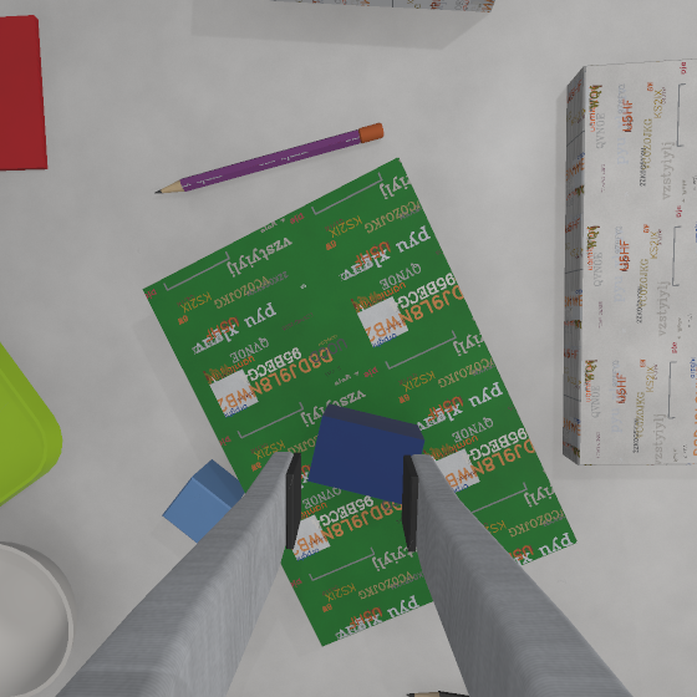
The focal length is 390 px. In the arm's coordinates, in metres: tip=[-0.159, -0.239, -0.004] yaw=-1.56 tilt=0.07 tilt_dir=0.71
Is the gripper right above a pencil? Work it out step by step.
Pencil: at (276, 158)
Where the gripper would land: (358, 431)
Gap right in the picture ~ -0.054 m
Gap up in the picture ~ 0.153 m
Picture right, in the arm's axes = (cos(yaw), sin(yaw)) = (cos(-1.56), sin(-1.56)) = (0.011, -1.000)
Picture up, in the arm's axes = (-sin(yaw), cos(yaw)) = (1.000, 0.011)
Move = gap right * picture right + gap up * picture up = -0.054 * (0.011, -1.000) + 0.153 * (1.000, 0.011) = (0.152, 0.056) m
Target = tip + move = (-0.159, -0.239) + (0.152, 0.056) = (-0.007, -0.183) m
Length of the move = sqrt(0.152**2 + 0.056**2) = 0.162 m
Lined up (within 0.02 m)? 0.162 >= 0.02, so no
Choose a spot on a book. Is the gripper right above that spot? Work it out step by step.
Book: at (367, 347)
Where the gripper would land: (358, 431)
Gap right in the picture ~ 0.004 m
Gap up in the picture ~ 0.039 m
Picture right, in the arm's axes = (cos(yaw), sin(yaw)) = (cos(-1.56), sin(-1.56)) = (0.011, -1.000)
Picture up, in the arm's axes = (-sin(yaw), cos(yaw)) = (1.000, 0.011)
Move = gap right * picture right + gap up * picture up = 0.004 * (0.011, -1.000) + 0.039 * (1.000, 0.011) = (0.039, -0.004) m
Target = tip + move = (-0.159, -0.239) + (0.039, -0.004) = (-0.120, -0.243) m
Length of the move = sqrt(0.039**2 + (-0.004)**2) = 0.039 m
Lined up (within 0.02 m)? 0.039 >= 0.02, so no
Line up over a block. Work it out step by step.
Block: at (364, 452)
Where the gripper would land: (358, 431)
Gap right in the picture ~ 0.004 m
Gap up in the picture ~ -0.011 m
Picture right, in the arm's axes = (cos(yaw), sin(yaw)) = (cos(-1.56), sin(-1.56)) = (0.011, -1.000)
Picture up, in the arm's axes = (-sin(yaw), cos(yaw)) = (1.000, 0.011)
Move = gap right * picture right + gap up * picture up = 0.004 * (0.011, -1.000) + (-0.011) * (1.000, 0.011) = (-0.011, -0.004) m
Target = tip + move = (-0.159, -0.239) + (-0.011, -0.004) = (-0.170, -0.243) m
Length of the move = sqrt((-0.011)**2 + (-0.004)**2) = 0.012 m
Lined up before moving (within 0.02 m)? 0.012 < 0.02, so yes
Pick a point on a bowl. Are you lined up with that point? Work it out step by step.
Bowl: at (32, 620)
Where the gripper would land: (358, 431)
Gap right in the picture ~ -0.230 m
Gap up in the picture ~ -0.162 m
Picture right, in the arm's axes = (cos(yaw), sin(yaw)) = (cos(-1.56), sin(-1.56)) = (0.011, -1.000)
Picture up, in the arm's axes = (-sin(yaw), cos(yaw)) = (1.000, 0.011)
Move = gap right * picture right + gap up * picture up = -0.230 * (0.011, -1.000) + (-0.162) * (1.000, 0.011) = (-0.165, 0.228) m
Target = tip + move = (-0.159, -0.239) + (-0.165, 0.228) = (-0.324, -0.011) m
Length of the move = sqrt((-0.165)**2 + 0.228**2) = 0.281 m
Lined up (within 0.02 m)? 0.281 >= 0.02, so no
